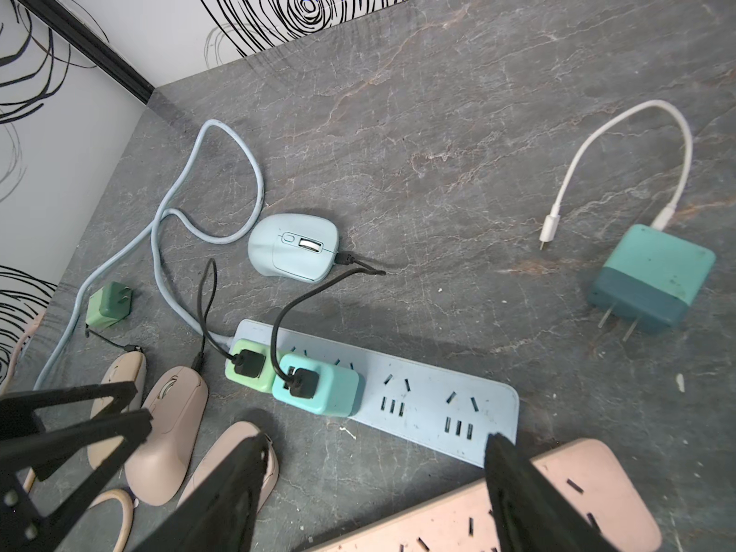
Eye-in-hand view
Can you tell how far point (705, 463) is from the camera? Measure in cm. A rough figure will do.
15
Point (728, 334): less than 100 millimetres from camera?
Nope.
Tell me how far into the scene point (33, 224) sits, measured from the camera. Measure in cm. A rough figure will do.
54
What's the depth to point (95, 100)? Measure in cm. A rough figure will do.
60
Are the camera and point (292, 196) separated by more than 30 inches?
Nope.
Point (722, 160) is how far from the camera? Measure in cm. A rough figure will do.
19
